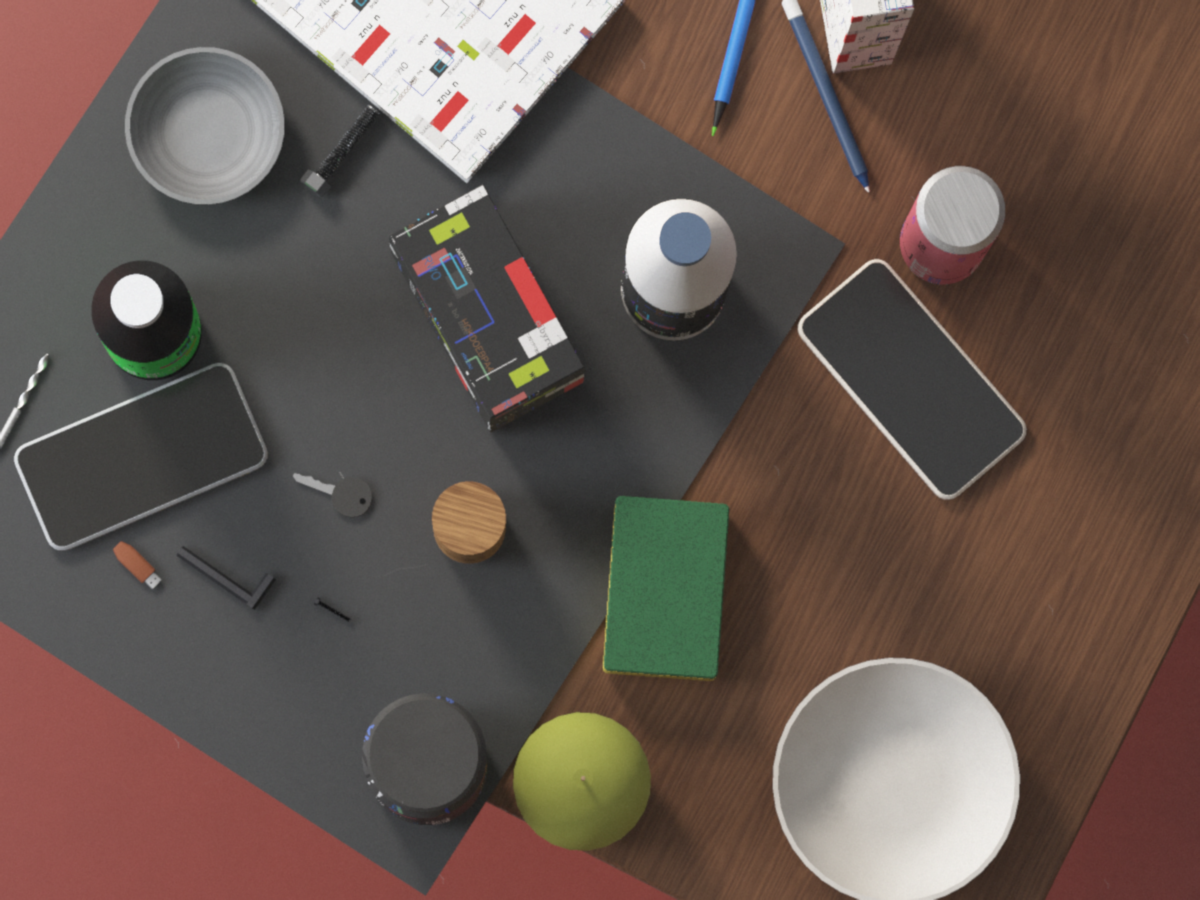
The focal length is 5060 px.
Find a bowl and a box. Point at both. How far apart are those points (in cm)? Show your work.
Bowl: at (896, 781), depth ~ 310.1 cm
Box: at (486, 308), depth ~ 305.4 cm
Offset in the image plane ~ 38.2 cm
Depth offset = 310.1 - 305.4 = 4.7 cm
Distance = sqrt(offset in the image plane**2 + depth offset**2) = sqrt(38.2**2 + 4.7**2) = 38.5 cm
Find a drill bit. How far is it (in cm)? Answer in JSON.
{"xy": [22, 401], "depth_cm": 311.4}
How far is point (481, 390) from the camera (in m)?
3.049
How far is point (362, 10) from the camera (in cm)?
313.3
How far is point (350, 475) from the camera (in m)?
3.117
